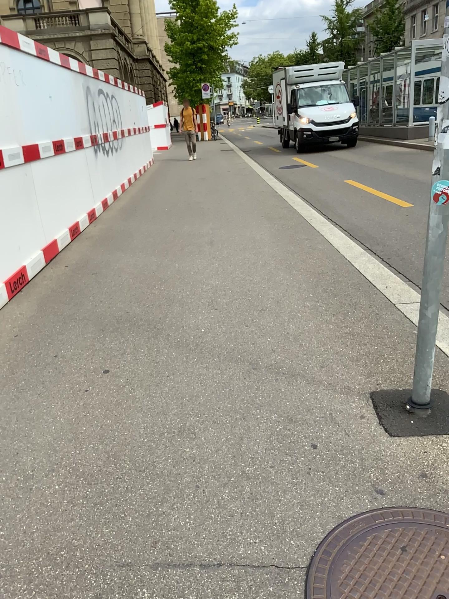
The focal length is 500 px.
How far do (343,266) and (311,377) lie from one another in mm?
2053

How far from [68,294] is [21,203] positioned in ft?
3.66

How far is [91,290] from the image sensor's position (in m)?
4.11

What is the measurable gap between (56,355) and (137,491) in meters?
1.35

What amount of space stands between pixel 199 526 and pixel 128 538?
0.24 metres

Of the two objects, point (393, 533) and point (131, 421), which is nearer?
point (393, 533)

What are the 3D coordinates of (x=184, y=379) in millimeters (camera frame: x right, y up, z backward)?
(-216, -432, -2662)

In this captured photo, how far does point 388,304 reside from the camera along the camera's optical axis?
3.59 metres

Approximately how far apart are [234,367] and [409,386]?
91 centimetres

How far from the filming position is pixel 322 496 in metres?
1.83

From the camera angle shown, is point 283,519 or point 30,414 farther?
point 30,414

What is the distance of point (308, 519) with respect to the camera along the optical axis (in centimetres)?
173

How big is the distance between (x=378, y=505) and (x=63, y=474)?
1.21 m

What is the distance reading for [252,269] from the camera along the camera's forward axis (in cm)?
447

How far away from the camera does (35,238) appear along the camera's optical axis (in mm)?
4668

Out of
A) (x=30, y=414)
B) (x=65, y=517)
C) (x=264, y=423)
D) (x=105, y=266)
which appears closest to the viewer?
(x=65, y=517)

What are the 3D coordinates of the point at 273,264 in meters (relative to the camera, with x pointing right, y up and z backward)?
(0.44, 0.30, -4.57)

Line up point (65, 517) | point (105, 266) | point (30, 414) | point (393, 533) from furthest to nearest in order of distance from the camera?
point (105, 266) → point (30, 414) → point (65, 517) → point (393, 533)

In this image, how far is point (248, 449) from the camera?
82.6 inches

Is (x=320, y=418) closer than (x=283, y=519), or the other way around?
(x=283, y=519)

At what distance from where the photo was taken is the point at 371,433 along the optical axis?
2.16 meters

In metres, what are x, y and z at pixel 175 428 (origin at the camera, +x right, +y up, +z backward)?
(-0.23, -0.59, -2.25)

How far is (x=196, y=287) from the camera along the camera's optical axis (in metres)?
4.05
